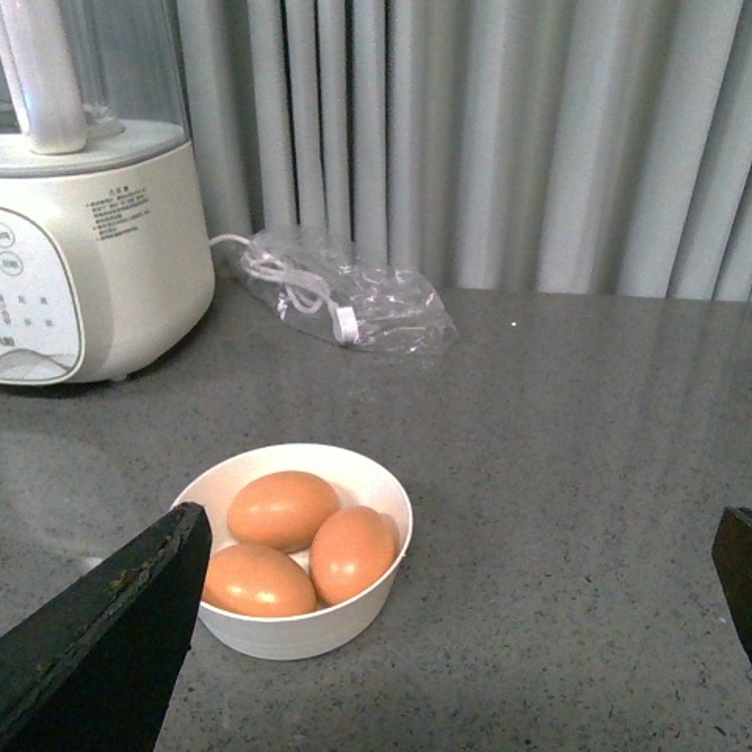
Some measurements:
Operator: Lateral offset direction of the bowl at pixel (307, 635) relative to the TCP: left or right?
Robot: Left
Operator: sideways move needed to align with the egg at pixel (279, 509)?
Robot: 7.0 cm left
Operator: For this image, determine the depth of the bowl.
Robot: 26.4 cm
Operator: Along the line the hand is pointing, how far ahead of the fingertips does the egg at pixel (279, 509) lie?
Robot: 16.5 cm
